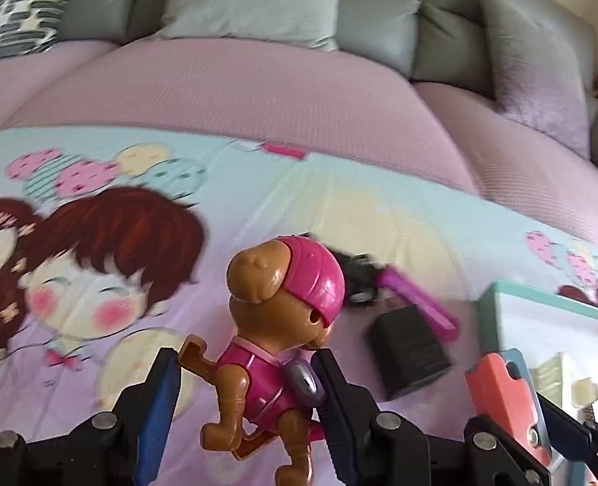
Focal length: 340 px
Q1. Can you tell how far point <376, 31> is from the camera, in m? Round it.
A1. 0.74 m

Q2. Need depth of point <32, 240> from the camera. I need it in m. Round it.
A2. 0.21 m

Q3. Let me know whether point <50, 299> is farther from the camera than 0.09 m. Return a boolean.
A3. true

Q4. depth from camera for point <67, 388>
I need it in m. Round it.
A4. 0.15 m

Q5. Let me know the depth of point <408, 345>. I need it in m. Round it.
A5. 0.19 m

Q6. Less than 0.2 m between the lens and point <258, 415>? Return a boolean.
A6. true

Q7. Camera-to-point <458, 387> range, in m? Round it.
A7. 0.21 m

